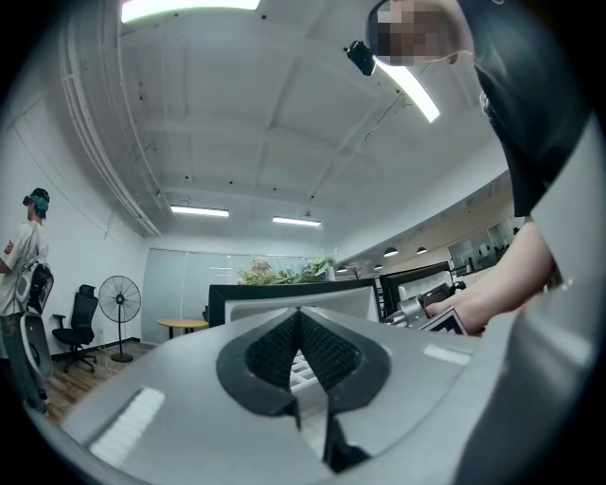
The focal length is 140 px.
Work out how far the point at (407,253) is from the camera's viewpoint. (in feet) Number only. 14.6
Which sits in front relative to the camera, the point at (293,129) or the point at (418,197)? point at (293,129)
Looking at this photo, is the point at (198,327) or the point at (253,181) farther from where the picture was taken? point at (253,181)
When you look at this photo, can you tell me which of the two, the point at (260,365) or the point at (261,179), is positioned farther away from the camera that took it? point at (261,179)
